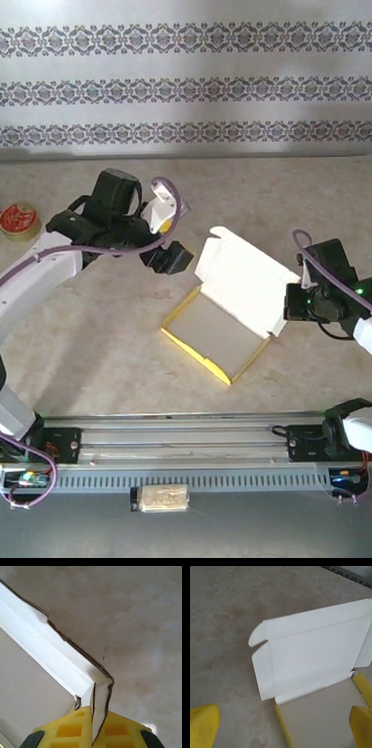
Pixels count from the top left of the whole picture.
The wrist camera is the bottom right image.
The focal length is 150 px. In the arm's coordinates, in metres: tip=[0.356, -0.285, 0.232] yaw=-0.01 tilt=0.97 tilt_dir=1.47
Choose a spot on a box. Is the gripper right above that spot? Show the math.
Box: pixel (316, 651)
Going straight down, the gripper lands at: (268, 731)
Gap right in the picture ~ 0.066 m
Gap up in the picture ~ 0.116 m
Picture right, in the arm's axes = (cos(yaw), sin(yaw)) = (cos(-0.01), sin(-0.01)) = (1.000, -0.010)
Picture up, in the arm's axes = (-sin(yaw), cos(yaw)) = (0.010, 1.000)
Move = gap right * picture right + gap up * picture up = 0.066 * (1.000, -0.010) + 0.116 * (0.010, 1.000) = (0.067, 0.115) m
New position = tip + move = (0.356, -0.285) + (0.067, 0.115) = (0.423, -0.170) m
Length of the move = sqrt(0.067**2 + 0.115**2) = 0.133 m
Lined up (within 0.02 m)? 0.133 >= 0.02, so no
